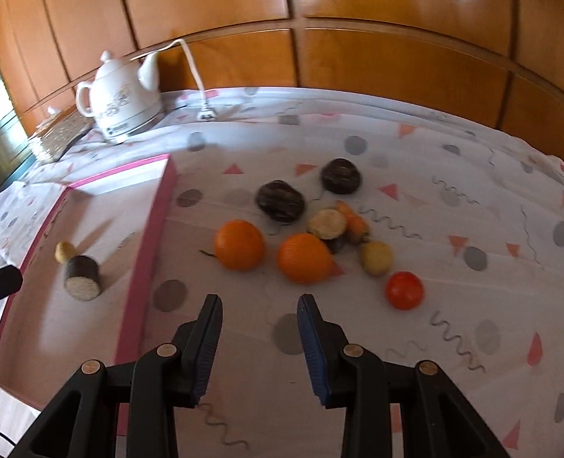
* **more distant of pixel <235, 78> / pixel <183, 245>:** pixel <235, 78>
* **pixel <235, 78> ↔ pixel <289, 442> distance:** 21.7 inches
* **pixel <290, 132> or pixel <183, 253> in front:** pixel <183, 253>
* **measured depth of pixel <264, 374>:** 5.9 inches
